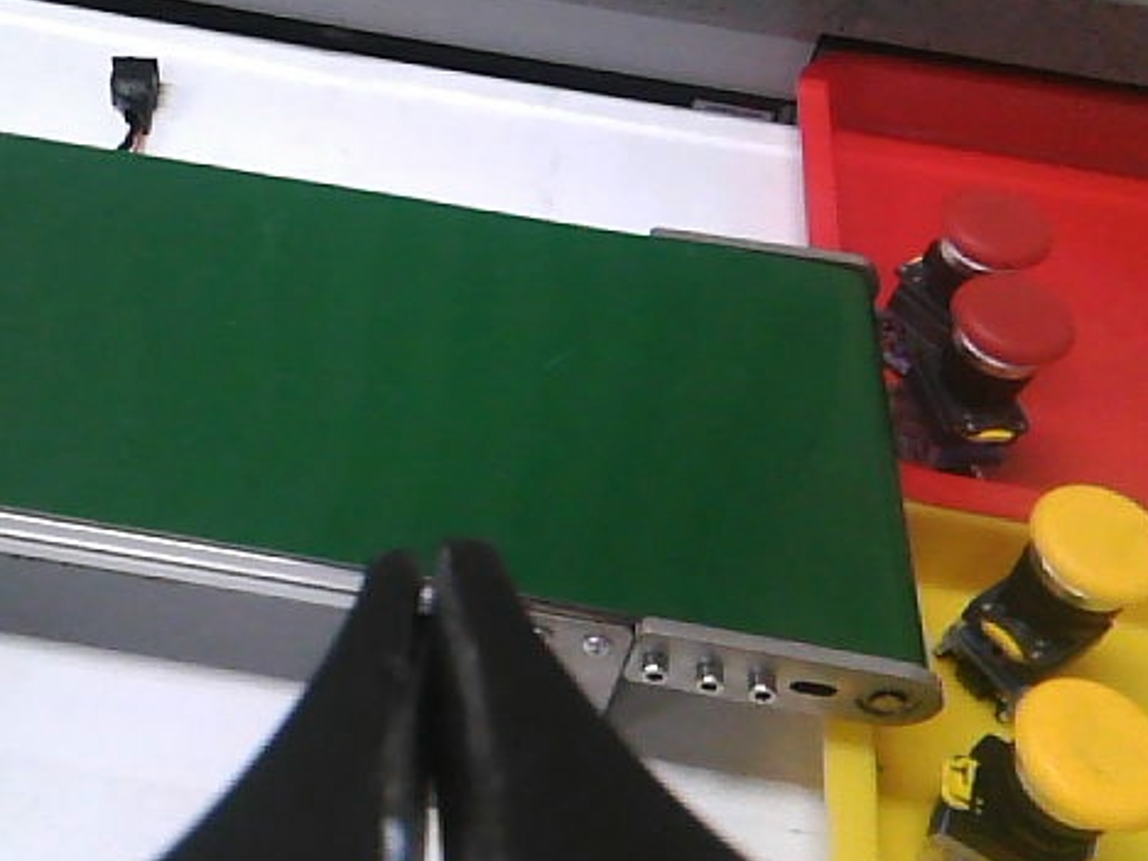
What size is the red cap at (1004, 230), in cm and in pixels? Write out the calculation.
Real size ≈ 3.5 cm
Edge pixels: (945, 230), (1048, 230)
Apparent size = 1048 - 945 = 103 px
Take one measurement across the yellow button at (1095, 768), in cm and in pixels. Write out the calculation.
Real size ≈ 3.6 cm
Edge pixels: (1095, 683), (1095, 830)
Apparent size = 830 - 683 = 147 px
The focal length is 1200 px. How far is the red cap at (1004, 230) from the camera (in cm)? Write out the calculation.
Depth = focal length × real size / apparent size = 1200 × 3.5 / 103 = 40.8 cm
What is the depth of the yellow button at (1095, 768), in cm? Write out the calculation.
Depth = focal length × real size / apparent size = 1200 × 3.6 / 147 = 29.4 cm
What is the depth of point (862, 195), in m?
0.546
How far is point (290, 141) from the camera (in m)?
0.547
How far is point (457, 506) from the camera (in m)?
0.338
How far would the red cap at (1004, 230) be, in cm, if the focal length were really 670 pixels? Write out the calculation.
Depth = focal length × real size / apparent size = 670 × 3.5 / 103 = 22.8 cm
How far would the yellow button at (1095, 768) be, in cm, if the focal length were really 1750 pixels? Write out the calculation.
Depth = focal length × real size / apparent size = 1750 × 3.6 / 147 = 42.9 cm
